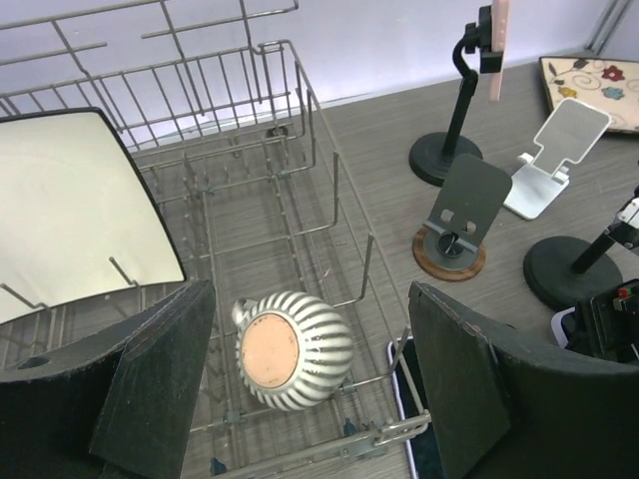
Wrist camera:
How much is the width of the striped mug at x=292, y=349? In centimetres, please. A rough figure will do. about 10 centimetres
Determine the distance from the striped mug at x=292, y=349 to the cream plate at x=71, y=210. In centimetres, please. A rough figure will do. about 24 centimetres
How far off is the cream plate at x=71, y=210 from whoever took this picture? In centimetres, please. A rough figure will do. about 36 centimetres
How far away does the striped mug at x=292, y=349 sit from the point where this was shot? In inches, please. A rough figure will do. about 12 inches
